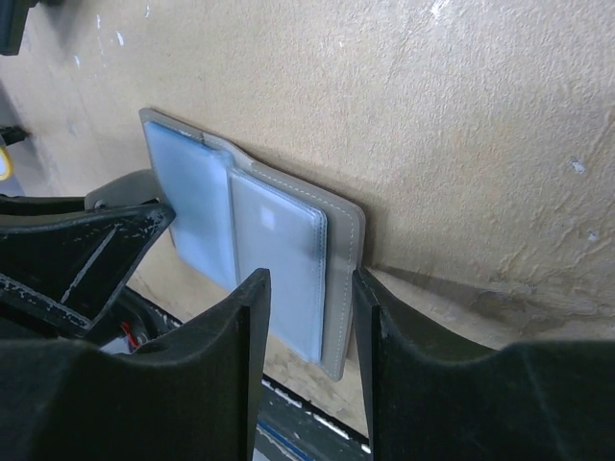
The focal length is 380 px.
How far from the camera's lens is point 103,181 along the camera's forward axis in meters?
0.323

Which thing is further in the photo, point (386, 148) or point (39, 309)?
point (39, 309)

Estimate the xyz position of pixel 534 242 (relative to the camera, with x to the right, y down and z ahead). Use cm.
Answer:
(6.4, 0.2, 10.9)

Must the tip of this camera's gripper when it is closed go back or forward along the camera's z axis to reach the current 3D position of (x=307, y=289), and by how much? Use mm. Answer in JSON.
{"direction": "forward", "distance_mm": 27}

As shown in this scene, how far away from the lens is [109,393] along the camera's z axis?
3.9cm

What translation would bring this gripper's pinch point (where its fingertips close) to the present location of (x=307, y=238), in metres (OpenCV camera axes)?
(-0.001, -0.015, 0.010)

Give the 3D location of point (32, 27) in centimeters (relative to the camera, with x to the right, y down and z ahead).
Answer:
(-20.6, -15.3, 27.4)

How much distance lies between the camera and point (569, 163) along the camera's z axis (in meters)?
0.094

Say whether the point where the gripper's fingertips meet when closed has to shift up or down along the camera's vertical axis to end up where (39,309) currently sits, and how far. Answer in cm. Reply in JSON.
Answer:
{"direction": "down", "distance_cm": 2.2}

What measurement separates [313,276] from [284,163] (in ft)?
0.167

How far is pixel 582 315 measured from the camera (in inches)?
4.28

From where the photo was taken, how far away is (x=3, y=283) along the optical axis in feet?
0.571

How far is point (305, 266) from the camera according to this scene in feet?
0.557

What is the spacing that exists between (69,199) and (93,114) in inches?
3.28

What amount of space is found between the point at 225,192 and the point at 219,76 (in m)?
0.053

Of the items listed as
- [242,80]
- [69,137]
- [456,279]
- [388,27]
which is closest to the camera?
[388,27]

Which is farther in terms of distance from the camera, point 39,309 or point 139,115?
point 139,115

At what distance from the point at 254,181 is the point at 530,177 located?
4.27 inches

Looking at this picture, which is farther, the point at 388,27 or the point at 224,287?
the point at 224,287

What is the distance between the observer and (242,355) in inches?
3.58

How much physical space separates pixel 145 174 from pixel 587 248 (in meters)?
0.234

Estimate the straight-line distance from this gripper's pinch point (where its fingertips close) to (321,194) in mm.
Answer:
32

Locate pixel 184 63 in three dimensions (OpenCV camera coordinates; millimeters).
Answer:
(-62, -82, 178)

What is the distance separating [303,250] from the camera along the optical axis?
165 millimetres

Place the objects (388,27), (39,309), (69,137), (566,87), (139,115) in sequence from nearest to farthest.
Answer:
(566,87), (388,27), (39,309), (139,115), (69,137)

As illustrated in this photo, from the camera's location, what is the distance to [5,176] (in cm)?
41.7

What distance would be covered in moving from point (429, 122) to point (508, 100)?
0.023 meters
